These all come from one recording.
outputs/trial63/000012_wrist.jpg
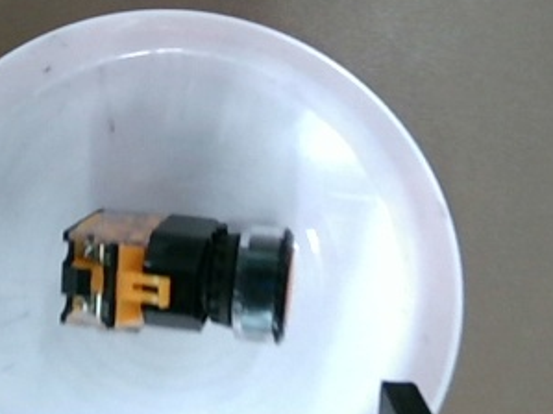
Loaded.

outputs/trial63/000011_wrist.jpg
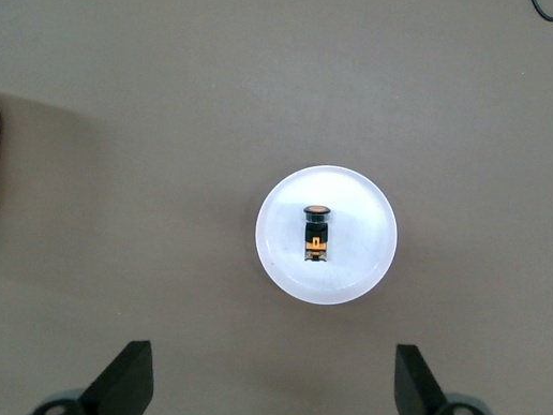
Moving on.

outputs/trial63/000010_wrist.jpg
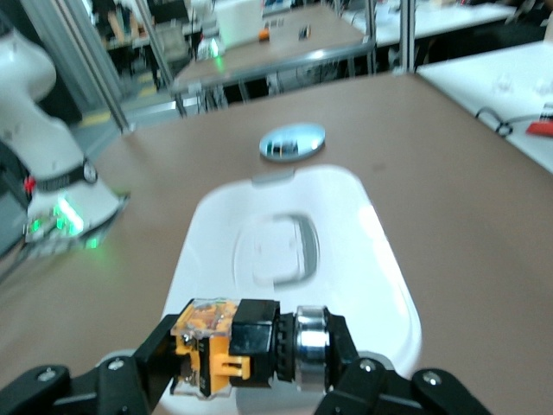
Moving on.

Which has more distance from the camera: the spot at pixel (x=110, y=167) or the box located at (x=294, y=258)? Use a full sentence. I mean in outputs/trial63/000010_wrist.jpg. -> Ranking the box located at (x=294, y=258) and the spot at pixel (x=110, y=167) by depth, the farther comes out as the spot at pixel (x=110, y=167).
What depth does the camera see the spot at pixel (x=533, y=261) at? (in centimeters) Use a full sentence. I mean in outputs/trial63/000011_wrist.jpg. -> The camera is separated from the spot at pixel (x=533, y=261) by 52.6 centimeters.
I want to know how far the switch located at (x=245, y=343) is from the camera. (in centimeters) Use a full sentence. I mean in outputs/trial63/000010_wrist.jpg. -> Relative to the camera, the switch located at (x=245, y=343) sits at a depth of 12.8 centimeters.
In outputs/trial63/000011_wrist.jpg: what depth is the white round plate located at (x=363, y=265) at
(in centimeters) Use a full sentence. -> The range from the camera to the white round plate located at (x=363, y=265) is 55.3 centimeters.
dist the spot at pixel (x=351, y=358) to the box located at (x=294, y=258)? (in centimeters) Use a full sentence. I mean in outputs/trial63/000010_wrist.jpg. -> The distance of the spot at pixel (x=351, y=358) from the box located at (x=294, y=258) is about 46.6 centimeters.
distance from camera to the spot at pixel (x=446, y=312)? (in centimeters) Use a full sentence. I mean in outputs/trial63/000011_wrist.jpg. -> The distance between the lens and the spot at pixel (x=446, y=312) is 55.0 centimeters.
